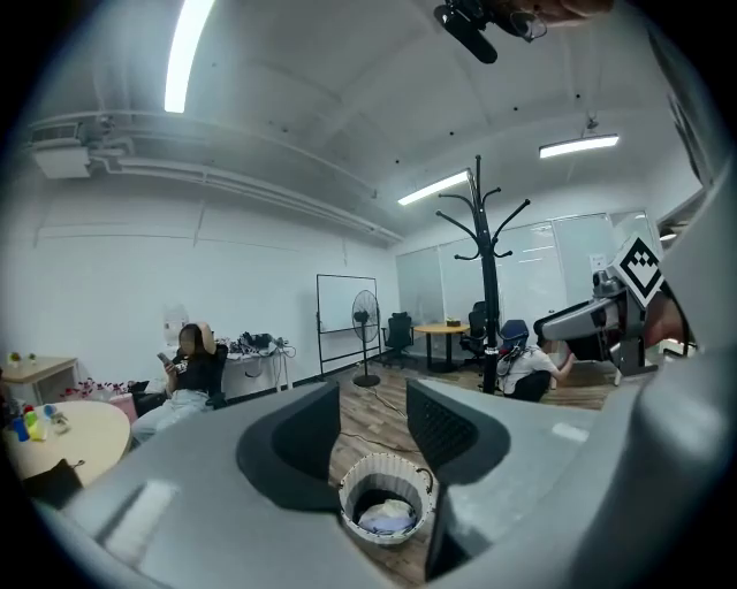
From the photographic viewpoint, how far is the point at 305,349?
8.363ft

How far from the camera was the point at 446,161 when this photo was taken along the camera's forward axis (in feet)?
7.962

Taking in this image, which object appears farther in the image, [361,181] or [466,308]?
[466,308]

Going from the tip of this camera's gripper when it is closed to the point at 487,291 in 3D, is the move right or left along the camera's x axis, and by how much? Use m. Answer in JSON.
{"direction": "right", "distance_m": 0.435}

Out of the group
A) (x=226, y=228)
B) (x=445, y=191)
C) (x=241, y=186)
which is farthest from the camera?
(x=445, y=191)

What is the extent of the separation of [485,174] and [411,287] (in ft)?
8.746

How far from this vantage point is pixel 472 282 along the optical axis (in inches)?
113.06

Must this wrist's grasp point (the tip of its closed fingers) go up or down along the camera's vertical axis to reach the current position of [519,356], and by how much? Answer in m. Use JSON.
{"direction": "down", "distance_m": 0.534}

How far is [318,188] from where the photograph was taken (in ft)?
8.728

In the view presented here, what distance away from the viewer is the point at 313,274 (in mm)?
2760

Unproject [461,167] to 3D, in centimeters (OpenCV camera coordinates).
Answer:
(164.0, -233.1, 245.7)

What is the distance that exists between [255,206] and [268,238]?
543 millimetres

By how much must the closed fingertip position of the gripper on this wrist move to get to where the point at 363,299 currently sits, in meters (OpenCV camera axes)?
(-0.097, -0.019, 2.444)

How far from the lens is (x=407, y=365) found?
3.101 meters

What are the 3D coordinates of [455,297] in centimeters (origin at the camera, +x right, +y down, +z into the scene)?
(163.6, -0.1, 310.1)

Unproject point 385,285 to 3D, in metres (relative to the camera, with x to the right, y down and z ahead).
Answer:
(0.356, -0.259, 3.862)

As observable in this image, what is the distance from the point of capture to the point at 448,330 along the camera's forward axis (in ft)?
7.984

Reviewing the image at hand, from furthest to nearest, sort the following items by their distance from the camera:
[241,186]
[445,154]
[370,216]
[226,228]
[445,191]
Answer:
[370,216]
[445,191]
[445,154]
[226,228]
[241,186]

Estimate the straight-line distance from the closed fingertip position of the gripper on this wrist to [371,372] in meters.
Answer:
3.039

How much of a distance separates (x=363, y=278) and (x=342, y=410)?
81.93 inches

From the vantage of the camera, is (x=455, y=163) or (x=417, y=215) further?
(x=417, y=215)

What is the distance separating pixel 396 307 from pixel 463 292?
5.024ft

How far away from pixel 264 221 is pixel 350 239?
5.464 feet

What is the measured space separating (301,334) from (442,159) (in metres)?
3.748

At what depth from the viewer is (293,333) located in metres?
2.419

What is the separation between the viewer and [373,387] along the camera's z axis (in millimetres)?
2299

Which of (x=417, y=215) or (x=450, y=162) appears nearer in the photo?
(x=450, y=162)
